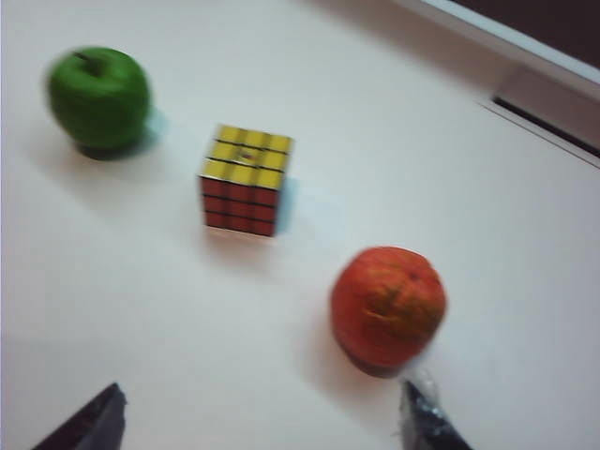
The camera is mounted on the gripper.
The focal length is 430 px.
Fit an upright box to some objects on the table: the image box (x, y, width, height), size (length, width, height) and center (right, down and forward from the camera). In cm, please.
1. rubik's cube: [198, 126, 94, 110]; [6.5, 6.0, 6.1]; [-4.2, -3.0, 35.0] cm

